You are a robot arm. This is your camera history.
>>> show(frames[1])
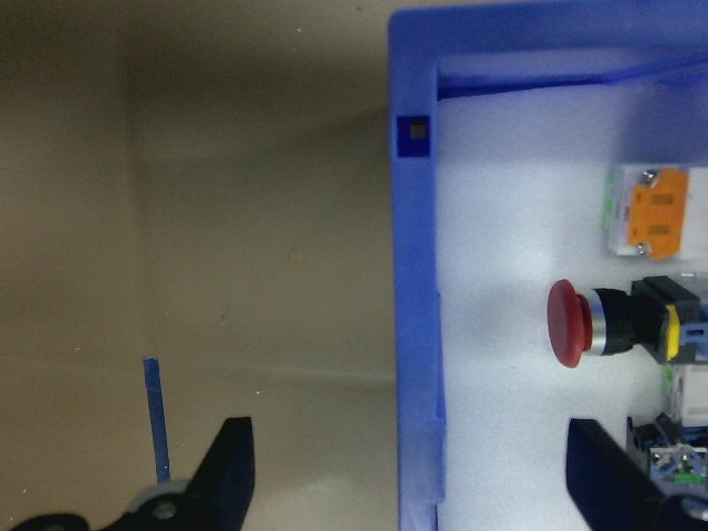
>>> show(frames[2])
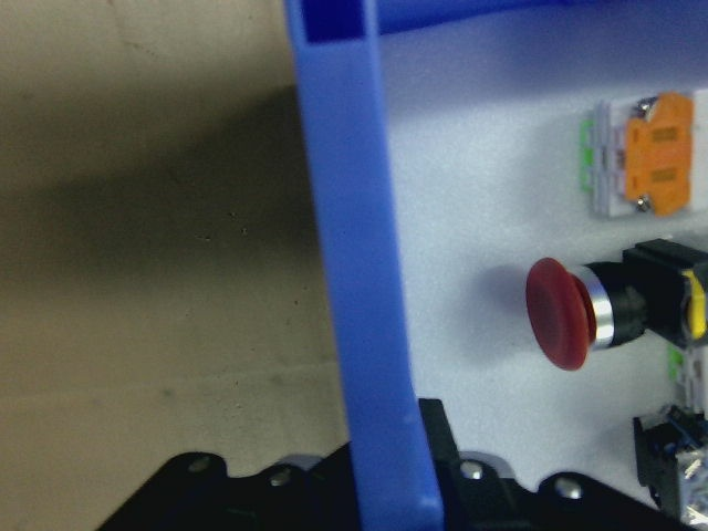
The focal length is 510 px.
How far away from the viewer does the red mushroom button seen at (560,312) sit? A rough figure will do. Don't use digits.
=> Nineteen centimetres.
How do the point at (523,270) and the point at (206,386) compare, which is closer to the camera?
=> The point at (523,270).
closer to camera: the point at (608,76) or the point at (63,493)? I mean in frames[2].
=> The point at (608,76).
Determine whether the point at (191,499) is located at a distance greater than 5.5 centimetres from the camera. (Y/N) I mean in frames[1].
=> Y.
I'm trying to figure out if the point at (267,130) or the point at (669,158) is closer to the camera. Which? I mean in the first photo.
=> The point at (669,158).
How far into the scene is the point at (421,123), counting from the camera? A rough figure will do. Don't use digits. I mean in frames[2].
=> Twenty-one centimetres.
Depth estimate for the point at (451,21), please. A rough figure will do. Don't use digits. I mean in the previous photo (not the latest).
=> Twelve centimetres.
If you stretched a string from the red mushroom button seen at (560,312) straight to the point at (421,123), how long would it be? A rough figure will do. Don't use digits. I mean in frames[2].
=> Nine centimetres.
